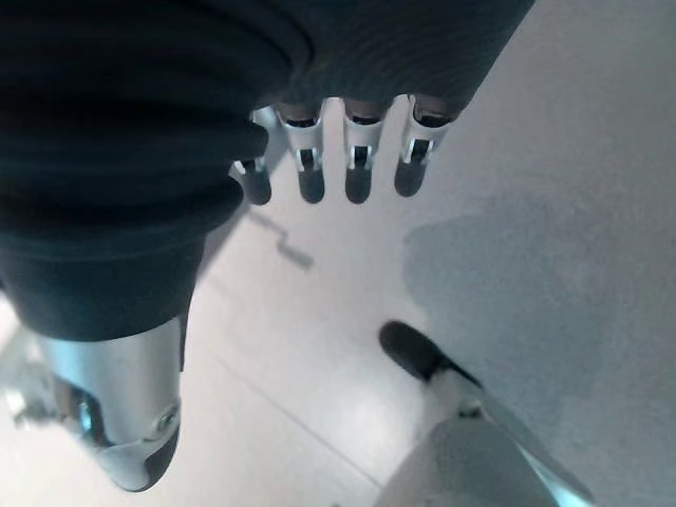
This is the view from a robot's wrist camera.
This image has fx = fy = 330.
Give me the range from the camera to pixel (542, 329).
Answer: 49.8 cm
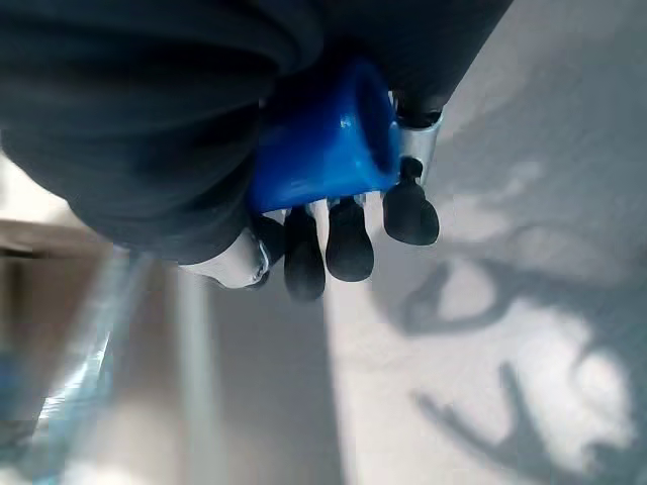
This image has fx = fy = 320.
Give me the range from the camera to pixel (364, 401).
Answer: 40.3 cm
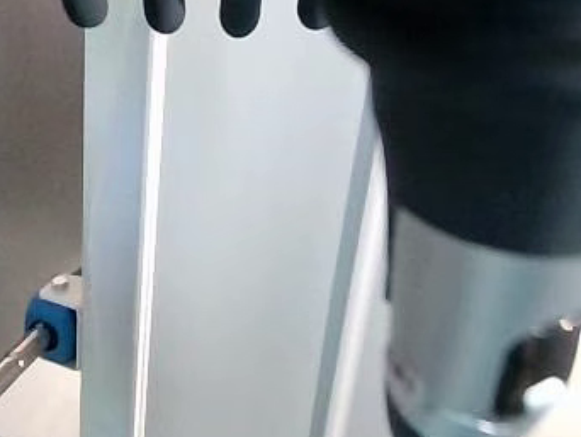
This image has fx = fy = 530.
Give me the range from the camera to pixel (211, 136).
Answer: 27.3 cm
